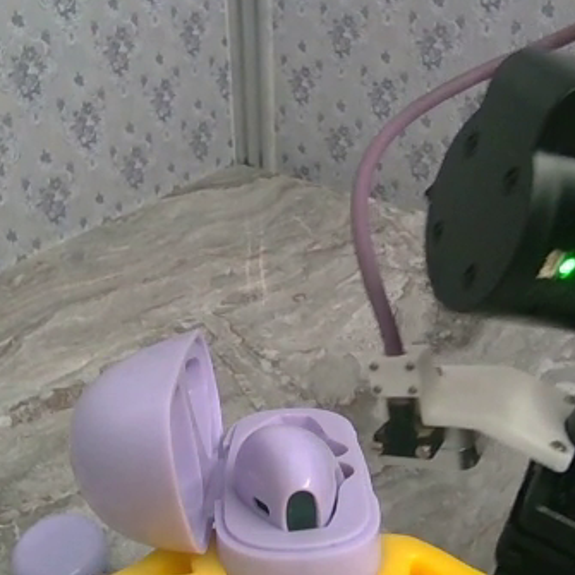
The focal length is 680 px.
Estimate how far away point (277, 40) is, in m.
0.843
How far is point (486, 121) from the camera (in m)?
0.172
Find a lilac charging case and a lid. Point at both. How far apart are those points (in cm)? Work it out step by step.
Lilac charging case: pixel (278, 486), depth ≈ 7.7 cm
Lid: pixel (146, 423), depth ≈ 7.2 cm
Gap in the image plane ≈ 1.6 cm
Depth gap = 7.7 - 7.2 = 0.5 cm
Straight-line distance = √(gap in the image plane² + depth gap²) = √(1.6² + 0.5²) = 1.7 cm
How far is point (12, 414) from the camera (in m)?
0.470
